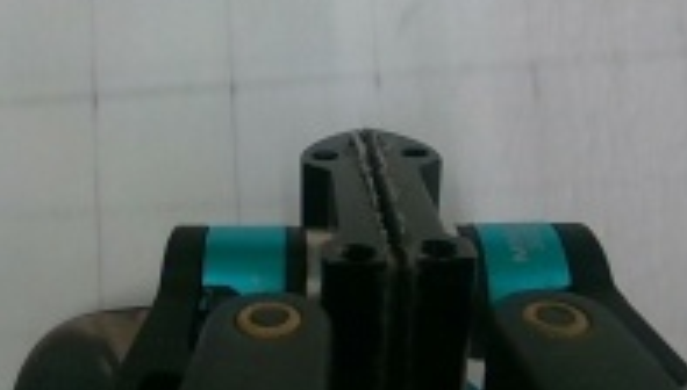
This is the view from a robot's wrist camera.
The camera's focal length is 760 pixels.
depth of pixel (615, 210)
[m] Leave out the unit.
0.120
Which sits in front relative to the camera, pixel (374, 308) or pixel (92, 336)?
pixel (374, 308)
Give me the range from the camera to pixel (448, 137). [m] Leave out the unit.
0.121
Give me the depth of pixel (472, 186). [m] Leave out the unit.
0.121
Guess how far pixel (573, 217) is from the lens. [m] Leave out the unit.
0.120
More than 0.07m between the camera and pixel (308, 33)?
yep
